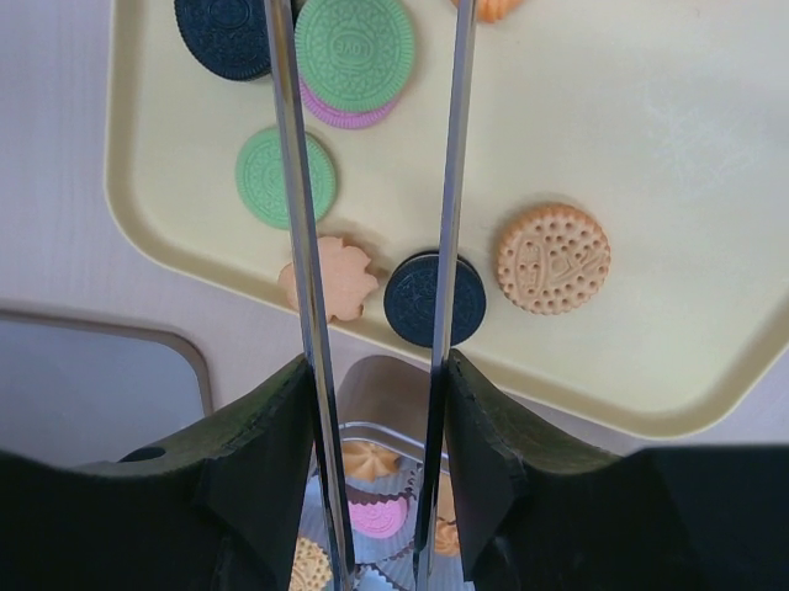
Hey, which is nearer the camera, the tan round cookie seen at (555, 251) or the pink cookie seen at (376, 520)?

the tan round cookie

Does the tan round cookie seen at (555, 251) surpass 7.1 cm in width?

no

